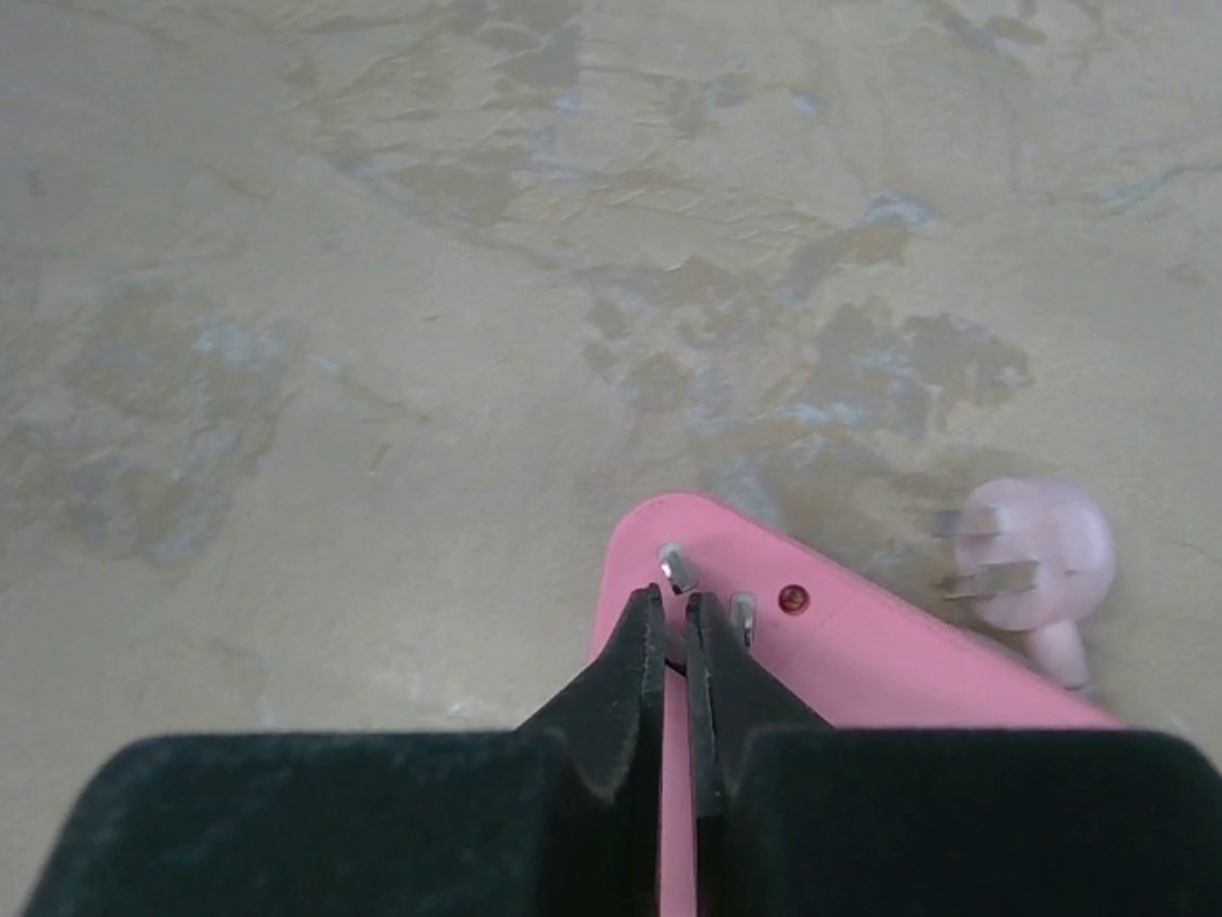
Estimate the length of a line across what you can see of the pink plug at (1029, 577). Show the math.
Real size ≈ 3.4 cm
Opposite edges: (957, 562), (1105, 594)
Apparent size = sqrt((1105 - 957)^2 + (594 - 562)^2) = 151 px
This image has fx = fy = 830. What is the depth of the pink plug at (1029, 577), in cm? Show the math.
Depth = focal length * real size / apparent size = 830 * 3.4 / 151 = 18.7 cm
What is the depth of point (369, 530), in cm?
22.9
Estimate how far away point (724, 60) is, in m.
0.268
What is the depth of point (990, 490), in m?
0.204
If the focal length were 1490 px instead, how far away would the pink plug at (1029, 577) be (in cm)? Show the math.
Depth = focal length * real size / apparent size = 1490 * 3.4 / 151 = 33.5 cm
